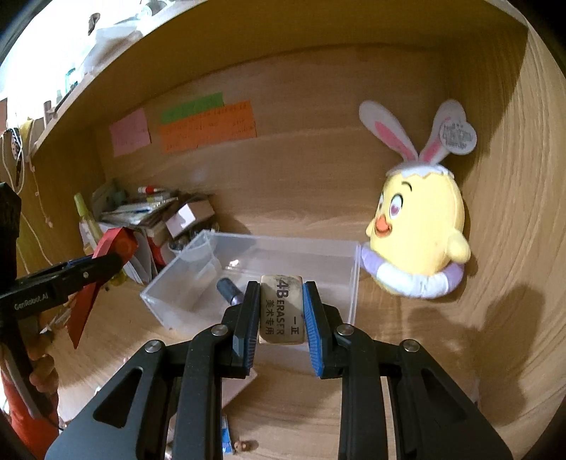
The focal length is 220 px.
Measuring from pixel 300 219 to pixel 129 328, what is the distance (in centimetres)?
36.9

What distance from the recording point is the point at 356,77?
24.7 centimetres

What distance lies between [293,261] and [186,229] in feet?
0.689

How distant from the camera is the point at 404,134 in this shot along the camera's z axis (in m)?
0.243

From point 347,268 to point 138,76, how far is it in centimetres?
41.7

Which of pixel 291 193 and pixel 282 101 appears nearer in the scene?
pixel 282 101

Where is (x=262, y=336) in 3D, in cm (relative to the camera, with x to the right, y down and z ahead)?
(-0.8, 5.2, 10.4)

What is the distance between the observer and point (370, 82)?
0.806ft

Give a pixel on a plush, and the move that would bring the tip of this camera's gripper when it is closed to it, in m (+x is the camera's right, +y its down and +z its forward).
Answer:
(417, 226), offset (0.152, -0.045, 0.077)

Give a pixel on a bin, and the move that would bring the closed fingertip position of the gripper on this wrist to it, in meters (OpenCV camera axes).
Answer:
[184, 294], offset (-0.149, 0.056, 0.183)

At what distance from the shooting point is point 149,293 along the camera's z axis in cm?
25.0

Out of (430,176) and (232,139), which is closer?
(430,176)

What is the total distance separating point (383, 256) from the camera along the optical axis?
0.242 meters

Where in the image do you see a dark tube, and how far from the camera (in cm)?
(229, 291), 29.9 cm

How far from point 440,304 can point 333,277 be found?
0.175 metres

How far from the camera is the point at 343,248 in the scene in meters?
0.293

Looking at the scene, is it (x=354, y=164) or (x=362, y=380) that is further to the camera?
(x=354, y=164)

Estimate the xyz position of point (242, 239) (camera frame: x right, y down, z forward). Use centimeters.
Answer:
(-5.6, 0.6, 33.8)

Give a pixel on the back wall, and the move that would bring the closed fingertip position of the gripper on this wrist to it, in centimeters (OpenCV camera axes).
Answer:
(301,177), offset (3.7, -13.3, 23.1)

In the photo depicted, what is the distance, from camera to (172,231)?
15.19 inches

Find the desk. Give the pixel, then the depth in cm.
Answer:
[368,321], 25.4 cm

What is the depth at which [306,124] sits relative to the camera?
0.309 meters

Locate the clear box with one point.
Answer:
[318, 248]
